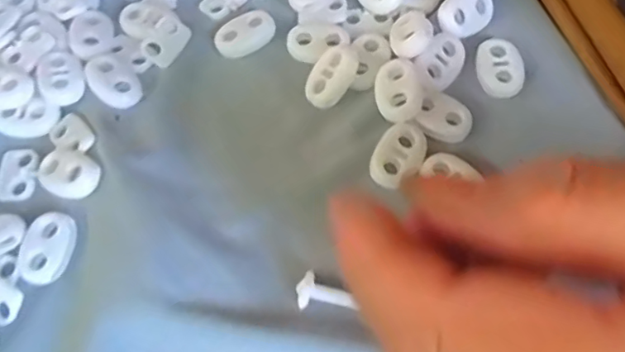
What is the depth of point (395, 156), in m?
0.173
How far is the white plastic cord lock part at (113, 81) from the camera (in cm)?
19.2
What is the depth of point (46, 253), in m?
0.167
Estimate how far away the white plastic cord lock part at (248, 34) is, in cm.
19.8
